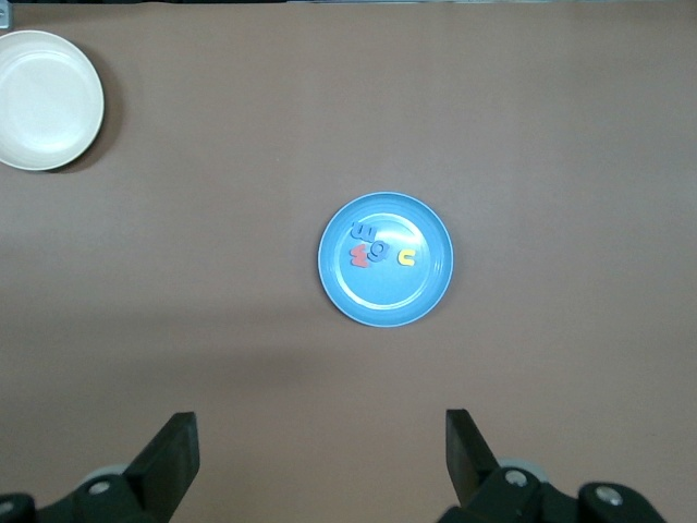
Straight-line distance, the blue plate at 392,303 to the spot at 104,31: 23.3 inches.
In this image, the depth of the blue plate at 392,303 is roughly 24.9 inches.
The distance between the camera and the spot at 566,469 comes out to 25.5 inches.
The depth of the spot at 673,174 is 25.1 inches.
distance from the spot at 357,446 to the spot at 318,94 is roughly 21.2 inches
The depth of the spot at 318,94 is 24.8 inches.
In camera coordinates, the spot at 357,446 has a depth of 25.4 inches.
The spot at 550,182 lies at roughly 25.1 inches from the camera.
